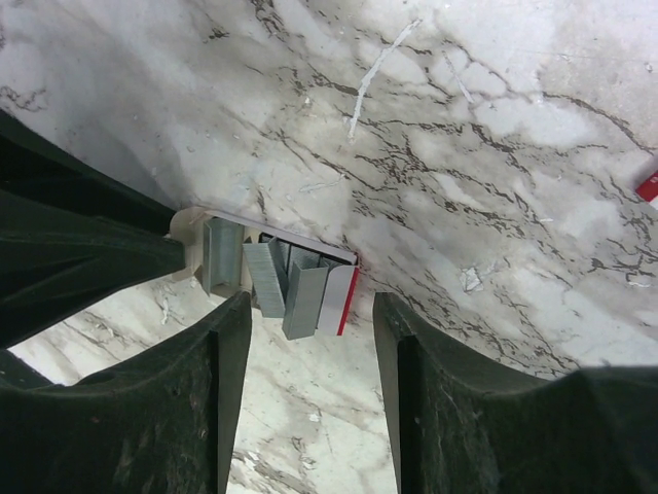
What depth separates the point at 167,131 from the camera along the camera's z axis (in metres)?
0.168

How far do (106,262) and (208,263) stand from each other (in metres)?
0.042

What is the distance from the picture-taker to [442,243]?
154 millimetres

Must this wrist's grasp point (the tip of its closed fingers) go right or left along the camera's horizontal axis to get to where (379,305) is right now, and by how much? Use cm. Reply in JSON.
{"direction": "right", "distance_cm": 2.3}

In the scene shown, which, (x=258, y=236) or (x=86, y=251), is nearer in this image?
(x=86, y=251)

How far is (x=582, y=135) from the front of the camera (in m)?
0.124

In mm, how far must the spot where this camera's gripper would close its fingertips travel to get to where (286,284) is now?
24

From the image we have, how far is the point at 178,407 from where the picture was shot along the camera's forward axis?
0.074 m

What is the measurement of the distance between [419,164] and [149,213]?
11.5cm

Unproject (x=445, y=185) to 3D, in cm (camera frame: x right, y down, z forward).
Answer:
(4.1, -2.2, 14.4)

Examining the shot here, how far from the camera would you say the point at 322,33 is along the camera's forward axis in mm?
133

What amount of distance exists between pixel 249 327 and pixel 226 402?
0.036 metres

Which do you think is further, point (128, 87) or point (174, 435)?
point (128, 87)

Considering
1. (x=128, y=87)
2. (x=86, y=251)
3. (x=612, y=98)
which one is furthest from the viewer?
(x=128, y=87)

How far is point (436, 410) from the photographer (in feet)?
0.226

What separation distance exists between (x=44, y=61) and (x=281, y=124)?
11.0 centimetres

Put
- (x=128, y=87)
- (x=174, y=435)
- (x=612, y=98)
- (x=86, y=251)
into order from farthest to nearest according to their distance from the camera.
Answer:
(x=128, y=87) → (x=86, y=251) → (x=612, y=98) → (x=174, y=435)

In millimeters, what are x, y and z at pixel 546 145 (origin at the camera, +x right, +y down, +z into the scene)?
(69, -33, 129)

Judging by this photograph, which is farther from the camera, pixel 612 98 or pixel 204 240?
pixel 204 240

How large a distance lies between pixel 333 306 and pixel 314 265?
0.021 m

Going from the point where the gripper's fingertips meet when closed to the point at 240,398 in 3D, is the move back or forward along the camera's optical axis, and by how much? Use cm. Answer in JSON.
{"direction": "back", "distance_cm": 2.0}

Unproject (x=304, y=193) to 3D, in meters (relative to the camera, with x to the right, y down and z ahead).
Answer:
(-0.010, -0.022, 0.162)

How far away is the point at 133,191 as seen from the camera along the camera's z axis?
0.542 feet

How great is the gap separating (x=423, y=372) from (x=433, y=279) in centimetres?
8.8

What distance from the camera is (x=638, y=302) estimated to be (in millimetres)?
143

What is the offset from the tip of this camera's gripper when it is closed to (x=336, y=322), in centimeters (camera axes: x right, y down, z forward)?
(0.9, 1.4, 2.9)

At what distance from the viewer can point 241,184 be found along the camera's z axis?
169 millimetres
